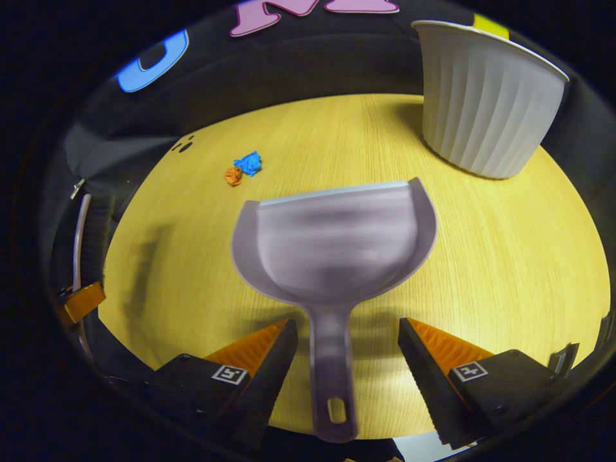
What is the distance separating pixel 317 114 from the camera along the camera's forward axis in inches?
15.12

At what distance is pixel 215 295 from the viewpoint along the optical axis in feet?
0.710

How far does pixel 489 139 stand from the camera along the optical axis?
0.470 ft

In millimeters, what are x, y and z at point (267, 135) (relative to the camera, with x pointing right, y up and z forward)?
(-92, 220, 377)

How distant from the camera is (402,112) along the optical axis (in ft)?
1.085

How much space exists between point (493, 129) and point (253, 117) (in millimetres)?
536

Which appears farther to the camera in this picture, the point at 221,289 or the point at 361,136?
the point at 361,136

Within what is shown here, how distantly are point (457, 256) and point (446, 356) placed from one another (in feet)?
0.426

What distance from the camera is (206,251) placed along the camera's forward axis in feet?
0.833

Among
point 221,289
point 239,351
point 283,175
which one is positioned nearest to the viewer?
point 239,351

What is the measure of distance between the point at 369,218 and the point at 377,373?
0.172 metres

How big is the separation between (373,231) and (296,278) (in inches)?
3.63

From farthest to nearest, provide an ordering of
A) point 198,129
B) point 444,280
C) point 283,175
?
point 198,129 > point 283,175 > point 444,280

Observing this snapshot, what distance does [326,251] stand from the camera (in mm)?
203

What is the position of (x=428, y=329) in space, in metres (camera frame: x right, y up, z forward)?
(0.078, -0.076, 0.106)

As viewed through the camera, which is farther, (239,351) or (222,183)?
(222,183)

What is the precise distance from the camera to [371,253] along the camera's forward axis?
18.8cm

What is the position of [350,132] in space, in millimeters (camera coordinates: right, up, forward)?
(67, 197, 317)

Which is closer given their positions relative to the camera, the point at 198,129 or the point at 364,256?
the point at 364,256

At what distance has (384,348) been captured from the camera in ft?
0.462

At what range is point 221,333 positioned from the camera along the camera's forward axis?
18.9cm

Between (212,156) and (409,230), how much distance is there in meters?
0.420

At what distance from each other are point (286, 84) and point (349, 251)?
0.512m
